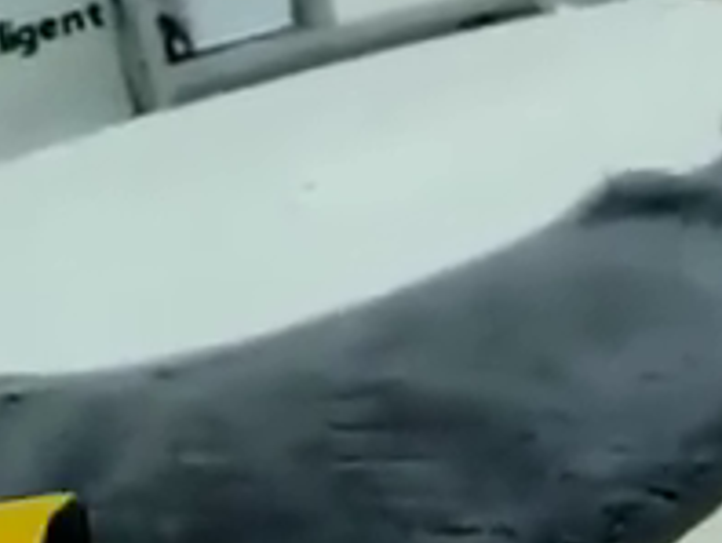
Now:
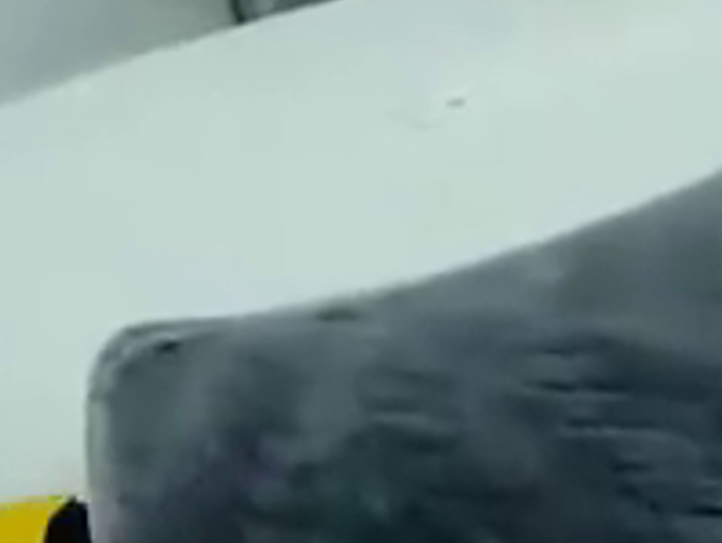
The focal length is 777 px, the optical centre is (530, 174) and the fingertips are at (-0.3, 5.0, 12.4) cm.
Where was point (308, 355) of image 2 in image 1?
[132, 405]
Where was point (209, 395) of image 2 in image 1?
[44, 439]
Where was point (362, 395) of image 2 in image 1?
[170, 438]
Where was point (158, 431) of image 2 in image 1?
out of view
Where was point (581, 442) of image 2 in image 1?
[350, 474]
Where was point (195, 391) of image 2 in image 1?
[32, 435]
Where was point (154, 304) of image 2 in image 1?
[9, 361]
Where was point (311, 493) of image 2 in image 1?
[117, 518]
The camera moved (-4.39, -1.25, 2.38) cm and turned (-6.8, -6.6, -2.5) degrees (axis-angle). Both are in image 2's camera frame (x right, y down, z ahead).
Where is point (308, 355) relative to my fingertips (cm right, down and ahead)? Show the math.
Match in image 1: (132, 405)
Lens distortion: too large to triangulate
Depth ≈ 24.5 cm
Right of the camera ≈ -7.4 cm
Down from the camera ≈ 6.0 cm
Offset = (right, down, depth) - fingertips = (-7.4, 6.0, 24.5) - (-0.3, 5.0, 12.4) = (-7.1, 1.0, 12.1) cm
Between the fingers? no
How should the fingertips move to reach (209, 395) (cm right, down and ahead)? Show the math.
Match in image 1: (44, 439)
Lens distortion: too large to triangulate
Depth ≈ 21.2 cm
Right of the camera ≈ -9.6 cm
Down from the camera ≈ 6.6 cm
Offset = (right, down, depth) - fingertips = (-9.6, 6.6, 21.2) - (-0.3, 5.0, 12.4) = (-9.3, 1.6, 8.8) cm
Between the fingers? no
